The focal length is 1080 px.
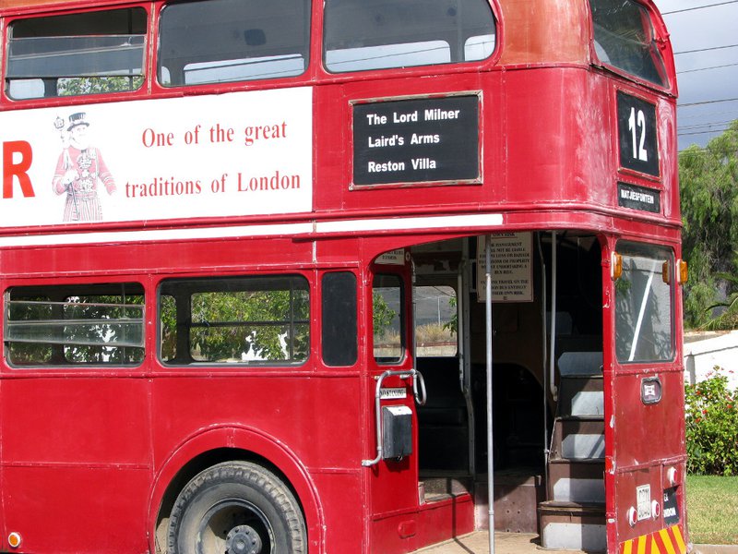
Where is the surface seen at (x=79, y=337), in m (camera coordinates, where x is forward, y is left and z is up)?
(8.00, 2.15, -0.45)

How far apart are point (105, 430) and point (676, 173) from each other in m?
4.57

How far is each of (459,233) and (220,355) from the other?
1.94m

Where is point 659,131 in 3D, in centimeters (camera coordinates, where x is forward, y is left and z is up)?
(777, -209, 105)

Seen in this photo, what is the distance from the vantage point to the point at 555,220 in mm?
6840

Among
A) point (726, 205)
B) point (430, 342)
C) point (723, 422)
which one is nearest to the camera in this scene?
point (430, 342)

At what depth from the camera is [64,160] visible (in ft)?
26.2

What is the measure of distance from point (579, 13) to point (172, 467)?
4113mm

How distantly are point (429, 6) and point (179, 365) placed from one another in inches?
119

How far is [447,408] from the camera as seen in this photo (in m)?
8.85

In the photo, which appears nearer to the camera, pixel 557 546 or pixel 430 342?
pixel 557 546

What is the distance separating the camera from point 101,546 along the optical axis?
7730 mm

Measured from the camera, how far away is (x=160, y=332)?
7.68m

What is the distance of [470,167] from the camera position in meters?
7.01

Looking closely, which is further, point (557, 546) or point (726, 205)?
point (726, 205)

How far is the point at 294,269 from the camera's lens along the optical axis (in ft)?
24.2

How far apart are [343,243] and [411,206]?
543 millimetres

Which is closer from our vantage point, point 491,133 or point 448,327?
point 491,133

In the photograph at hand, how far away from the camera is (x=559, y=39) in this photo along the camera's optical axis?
22.8 ft

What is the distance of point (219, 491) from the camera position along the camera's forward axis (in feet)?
24.1

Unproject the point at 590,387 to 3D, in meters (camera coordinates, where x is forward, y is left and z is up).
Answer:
(8.22, -1.69, -0.84)

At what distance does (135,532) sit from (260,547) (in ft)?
3.13

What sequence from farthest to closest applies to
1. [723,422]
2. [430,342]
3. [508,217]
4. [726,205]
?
1. [726,205]
2. [723,422]
3. [430,342]
4. [508,217]
